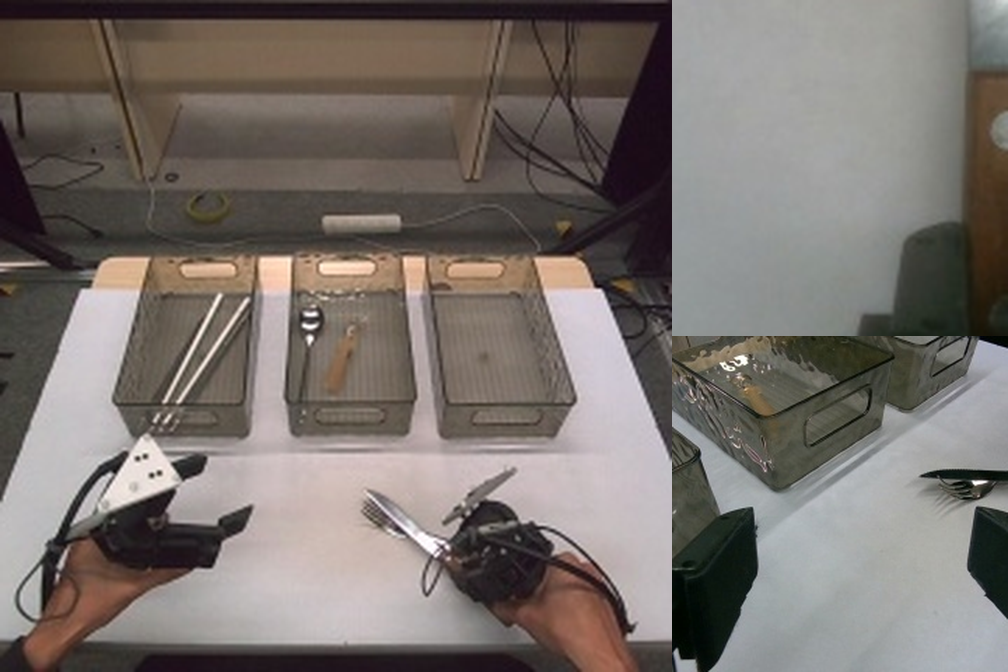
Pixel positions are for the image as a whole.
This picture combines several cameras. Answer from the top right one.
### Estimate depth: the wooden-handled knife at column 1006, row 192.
8.3 cm

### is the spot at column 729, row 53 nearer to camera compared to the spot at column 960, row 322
no

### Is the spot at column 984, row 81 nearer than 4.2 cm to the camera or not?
no

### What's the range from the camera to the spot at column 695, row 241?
12.4 cm

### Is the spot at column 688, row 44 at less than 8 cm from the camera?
no

